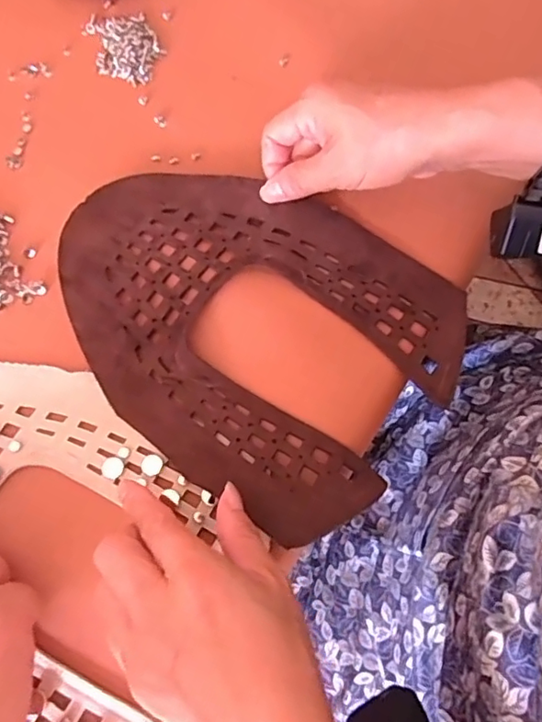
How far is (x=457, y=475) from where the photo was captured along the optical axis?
0.350m

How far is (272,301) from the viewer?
35.2 centimetres

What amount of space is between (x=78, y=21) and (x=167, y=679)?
42.4 centimetres

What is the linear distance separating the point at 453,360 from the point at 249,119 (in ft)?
0.698

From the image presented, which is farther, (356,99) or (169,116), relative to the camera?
(169,116)

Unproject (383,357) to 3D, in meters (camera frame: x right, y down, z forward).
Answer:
(0.069, -0.002, 0.342)

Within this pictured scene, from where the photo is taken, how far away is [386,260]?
1.180ft

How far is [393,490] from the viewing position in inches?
18.25

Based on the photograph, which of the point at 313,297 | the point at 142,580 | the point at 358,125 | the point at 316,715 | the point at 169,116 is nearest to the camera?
the point at 316,715

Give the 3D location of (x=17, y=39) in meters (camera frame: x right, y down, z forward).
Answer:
(-0.178, -0.227, 0.408)

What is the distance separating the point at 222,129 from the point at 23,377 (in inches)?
8.24

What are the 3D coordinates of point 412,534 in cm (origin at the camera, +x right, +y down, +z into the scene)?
(9.3, 11.4, 36.8)

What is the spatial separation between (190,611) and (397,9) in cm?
77.2

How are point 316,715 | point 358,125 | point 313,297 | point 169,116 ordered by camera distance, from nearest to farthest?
point 316,715 → point 358,125 → point 313,297 → point 169,116

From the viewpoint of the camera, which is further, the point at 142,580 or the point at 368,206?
the point at 368,206

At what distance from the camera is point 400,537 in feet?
1.255

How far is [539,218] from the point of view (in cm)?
31.0

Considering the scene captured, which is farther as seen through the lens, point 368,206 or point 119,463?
point 368,206

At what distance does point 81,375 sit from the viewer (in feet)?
1.103

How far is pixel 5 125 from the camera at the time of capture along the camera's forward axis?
1.290 ft

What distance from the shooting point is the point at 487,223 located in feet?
1.136

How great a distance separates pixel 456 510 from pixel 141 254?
0.246 m

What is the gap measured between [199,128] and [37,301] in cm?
16.0
